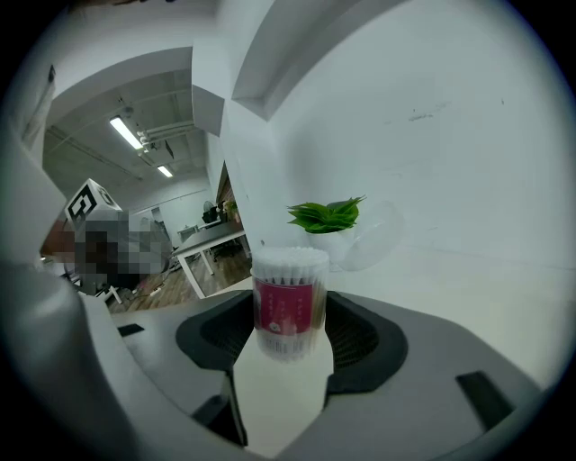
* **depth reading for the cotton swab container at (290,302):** 7.0 cm.
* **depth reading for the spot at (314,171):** 45.7 cm.
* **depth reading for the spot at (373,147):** 26.4 cm.
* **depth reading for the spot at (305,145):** 44.5 cm.
